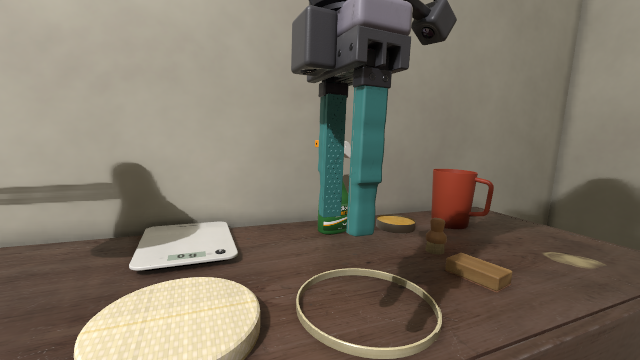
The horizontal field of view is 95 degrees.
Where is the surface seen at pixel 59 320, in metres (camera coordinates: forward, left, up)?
(0.357, 0.315, -0.170)

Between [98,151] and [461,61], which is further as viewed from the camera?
[461,61]

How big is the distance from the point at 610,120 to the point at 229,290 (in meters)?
1.394

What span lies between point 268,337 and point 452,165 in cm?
85.6

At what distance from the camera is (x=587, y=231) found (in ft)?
3.716

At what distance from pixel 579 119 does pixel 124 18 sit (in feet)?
4.950

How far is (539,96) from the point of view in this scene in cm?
111.4

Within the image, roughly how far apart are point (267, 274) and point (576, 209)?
1.290 metres

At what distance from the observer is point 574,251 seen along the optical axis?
654mm

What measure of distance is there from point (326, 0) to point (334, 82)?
62mm

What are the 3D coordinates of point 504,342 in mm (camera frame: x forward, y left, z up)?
(348, -218, -192)

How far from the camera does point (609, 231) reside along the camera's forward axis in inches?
42.23

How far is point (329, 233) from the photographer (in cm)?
69.6

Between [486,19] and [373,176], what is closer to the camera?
[373,176]

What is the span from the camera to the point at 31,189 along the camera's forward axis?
1.857ft

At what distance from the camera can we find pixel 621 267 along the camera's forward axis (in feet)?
1.892

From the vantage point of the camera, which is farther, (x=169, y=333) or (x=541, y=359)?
(x=541, y=359)

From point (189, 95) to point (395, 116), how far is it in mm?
557

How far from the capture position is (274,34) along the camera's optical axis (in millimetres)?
700

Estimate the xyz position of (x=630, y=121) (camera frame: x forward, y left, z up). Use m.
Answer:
(1.014, -1.069, 0.201)

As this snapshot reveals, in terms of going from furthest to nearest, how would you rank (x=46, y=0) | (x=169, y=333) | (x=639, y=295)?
(x=46, y=0) → (x=639, y=295) → (x=169, y=333)

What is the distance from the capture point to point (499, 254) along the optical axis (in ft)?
2.032

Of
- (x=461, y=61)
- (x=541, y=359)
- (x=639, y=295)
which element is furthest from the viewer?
(x=461, y=61)
